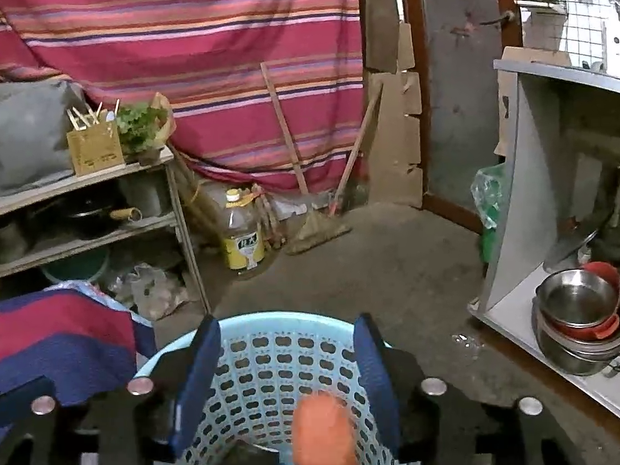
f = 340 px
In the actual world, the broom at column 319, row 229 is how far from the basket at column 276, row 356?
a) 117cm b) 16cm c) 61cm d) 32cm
a) 117cm

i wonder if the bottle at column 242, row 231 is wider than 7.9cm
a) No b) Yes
b) Yes

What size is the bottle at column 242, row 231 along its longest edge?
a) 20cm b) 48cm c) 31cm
c) 31cm

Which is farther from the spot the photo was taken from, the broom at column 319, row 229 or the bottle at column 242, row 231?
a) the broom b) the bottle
a) the broom

